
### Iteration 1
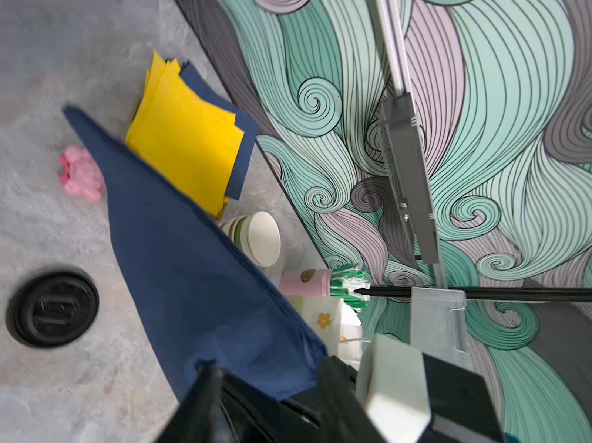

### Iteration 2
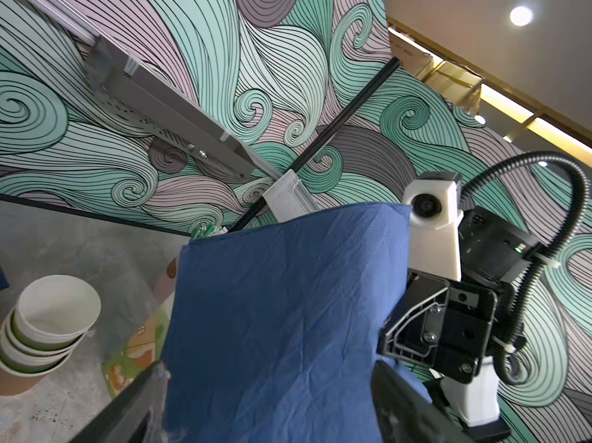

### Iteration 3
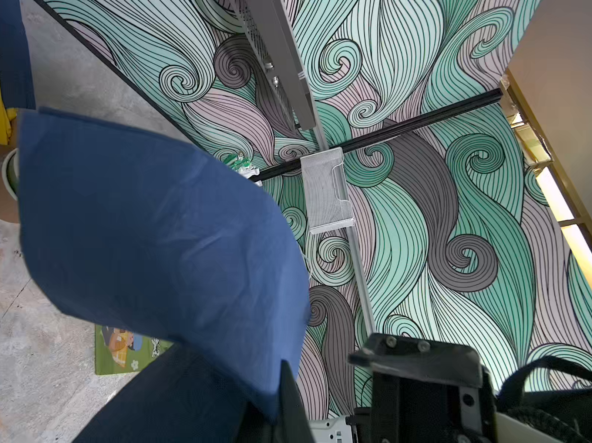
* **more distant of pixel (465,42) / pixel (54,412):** pixel (465,42)
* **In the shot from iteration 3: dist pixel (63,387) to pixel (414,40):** 0.976 m
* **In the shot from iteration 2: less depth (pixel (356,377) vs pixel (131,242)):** pixel (356,377)
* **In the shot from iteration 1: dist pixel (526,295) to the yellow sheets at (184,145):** 1.084 m
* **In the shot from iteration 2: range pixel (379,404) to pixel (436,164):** 0.902 m
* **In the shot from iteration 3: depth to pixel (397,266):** 0.853 m
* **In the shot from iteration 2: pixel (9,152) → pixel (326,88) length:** 0.847 m
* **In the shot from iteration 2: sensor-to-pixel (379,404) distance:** 0.089 m
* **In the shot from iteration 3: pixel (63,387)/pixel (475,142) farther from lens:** pixel (475,142)
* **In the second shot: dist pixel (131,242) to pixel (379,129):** 0.903 m
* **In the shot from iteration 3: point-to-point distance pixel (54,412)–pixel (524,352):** 1.017 m
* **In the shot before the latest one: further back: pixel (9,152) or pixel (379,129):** pixel (379,129)
